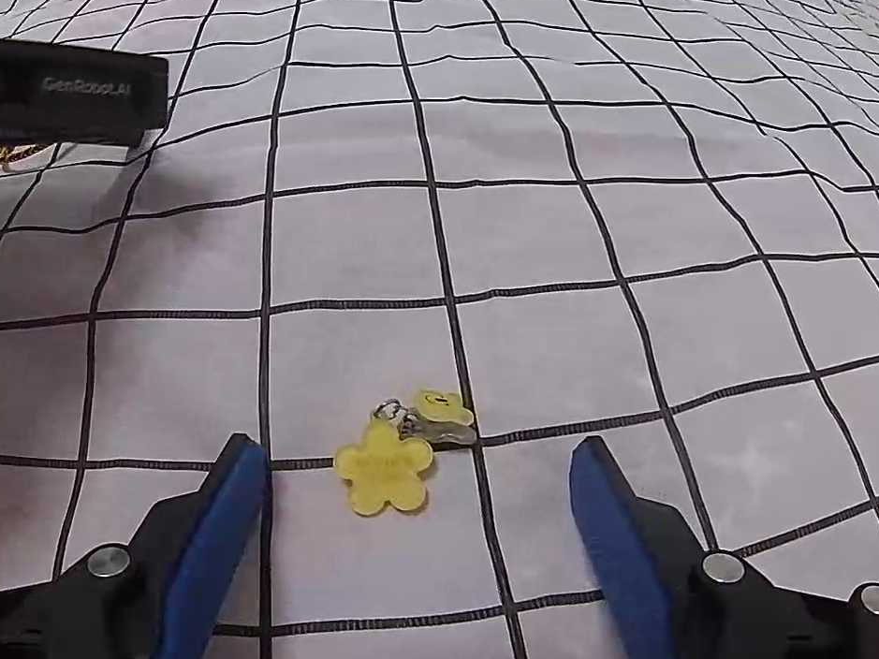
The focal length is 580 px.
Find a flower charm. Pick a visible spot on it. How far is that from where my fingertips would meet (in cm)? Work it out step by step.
Where the fingertips would meet: pixel (420, 476), depth ≈ 12.9 cm
Flower charm: pixel (383, 466), depth ≈ 11.3 cm
Ahead = object depth − fingertip depth = 11.3 − 12.9 = -1.6 cm
Right of the fingertips ≈ -0.8 cm
Down from the fingertips ≈ -0.6 cm
Straight-line distance = √(ahead² + right² + down²) = √((-1.6)² + (-0.8)² + (-0.6)²) = 1.9 cm
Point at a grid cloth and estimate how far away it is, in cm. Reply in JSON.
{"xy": [637, 175], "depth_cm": 17.2}
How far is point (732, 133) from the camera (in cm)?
19.2
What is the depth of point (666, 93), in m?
0.21
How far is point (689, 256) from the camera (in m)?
0.15
